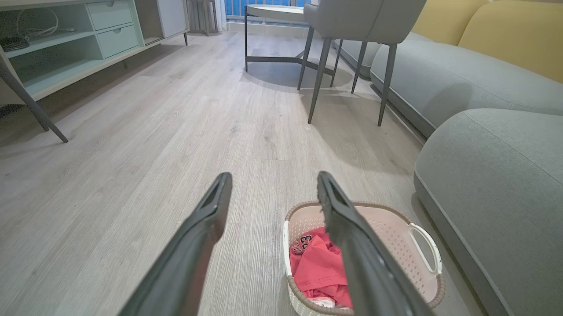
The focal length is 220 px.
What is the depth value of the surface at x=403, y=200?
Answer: The depth is 74.0 cm.
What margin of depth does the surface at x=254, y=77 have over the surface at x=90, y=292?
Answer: The surface at x=254, y=77 sits 117.8 cm further back.
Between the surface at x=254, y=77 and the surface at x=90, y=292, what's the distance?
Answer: Best guess: 148.9 cm.
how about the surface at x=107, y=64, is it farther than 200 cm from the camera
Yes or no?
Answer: no
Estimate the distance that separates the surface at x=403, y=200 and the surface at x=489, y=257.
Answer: About 32.3 cm.
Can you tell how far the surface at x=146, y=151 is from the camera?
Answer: I'd estimate 87.2 cm.
